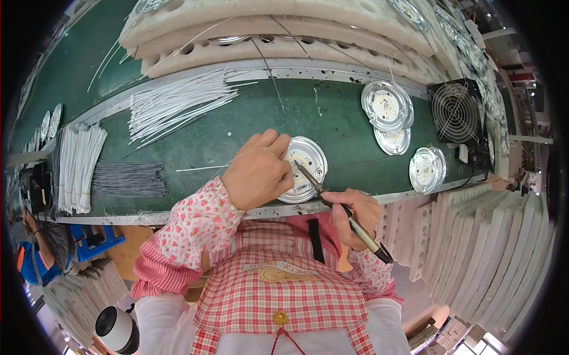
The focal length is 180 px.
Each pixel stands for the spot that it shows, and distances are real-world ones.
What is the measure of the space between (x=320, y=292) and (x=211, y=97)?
0.334 meters

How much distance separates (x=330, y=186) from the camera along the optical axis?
12.09 inches

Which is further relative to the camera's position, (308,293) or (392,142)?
(392,142)

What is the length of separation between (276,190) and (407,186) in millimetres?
298

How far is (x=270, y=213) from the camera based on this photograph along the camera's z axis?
30.1cm

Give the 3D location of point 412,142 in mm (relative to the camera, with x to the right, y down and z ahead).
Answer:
(287, -96, 324)

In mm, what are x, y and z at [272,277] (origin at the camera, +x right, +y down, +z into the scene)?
(-16, 134, 240)

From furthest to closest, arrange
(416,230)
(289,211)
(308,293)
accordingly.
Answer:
(416,230) > (289,211) > (308,293)

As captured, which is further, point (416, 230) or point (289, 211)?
point (416, 230)

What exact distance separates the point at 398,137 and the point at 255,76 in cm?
30.1

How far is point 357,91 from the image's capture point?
29.2 cm

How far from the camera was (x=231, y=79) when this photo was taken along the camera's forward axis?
0.838ft

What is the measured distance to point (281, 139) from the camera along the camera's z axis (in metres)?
0.249

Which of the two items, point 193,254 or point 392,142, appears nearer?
point 193,254

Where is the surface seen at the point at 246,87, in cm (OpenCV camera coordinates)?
(-6.1, -16.3, 26.5)

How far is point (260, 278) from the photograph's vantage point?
230mm

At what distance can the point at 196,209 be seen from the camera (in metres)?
0.196

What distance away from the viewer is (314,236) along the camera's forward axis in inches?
16.89

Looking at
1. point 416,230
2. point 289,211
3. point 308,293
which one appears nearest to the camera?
point 308,293

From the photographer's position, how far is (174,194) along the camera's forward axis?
10.67 inches

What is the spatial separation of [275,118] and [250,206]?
147 millimetres

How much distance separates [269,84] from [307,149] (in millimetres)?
128

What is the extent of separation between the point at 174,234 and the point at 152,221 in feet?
0.361
